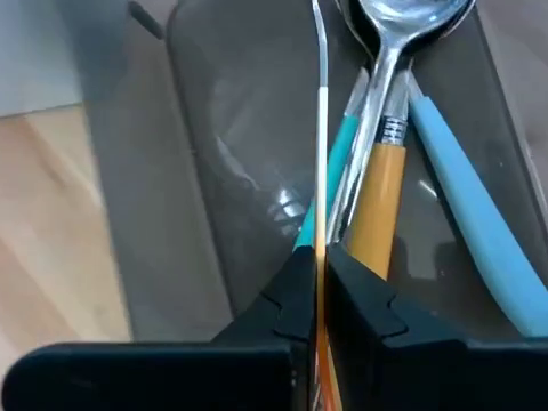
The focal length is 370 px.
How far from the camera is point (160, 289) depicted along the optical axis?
0.156m

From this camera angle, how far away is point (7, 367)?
0.167 m

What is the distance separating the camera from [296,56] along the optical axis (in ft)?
0.490

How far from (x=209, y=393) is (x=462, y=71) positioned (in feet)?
0.477

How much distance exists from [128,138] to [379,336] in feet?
0.449

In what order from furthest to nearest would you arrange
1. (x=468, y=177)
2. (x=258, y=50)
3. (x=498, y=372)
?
1. (x=258, y=50)
2. (x=468, y=177)
3. (x=498, y=372)

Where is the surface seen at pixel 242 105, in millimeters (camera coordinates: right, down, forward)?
(-13, -41, 153)

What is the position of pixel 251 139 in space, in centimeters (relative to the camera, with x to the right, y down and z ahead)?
(-0.9, -2.7, 15.2)

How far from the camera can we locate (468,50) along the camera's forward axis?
138 mm

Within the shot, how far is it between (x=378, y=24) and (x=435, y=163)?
52 millimetres

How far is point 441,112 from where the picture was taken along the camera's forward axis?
0.139m

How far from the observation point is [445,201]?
13.5 centimetres

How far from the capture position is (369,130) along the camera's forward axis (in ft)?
0.412

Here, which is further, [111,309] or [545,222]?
[111,309]

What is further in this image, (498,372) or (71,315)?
(71,315)

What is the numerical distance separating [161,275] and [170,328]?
0.022 metres

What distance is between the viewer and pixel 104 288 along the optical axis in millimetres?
160

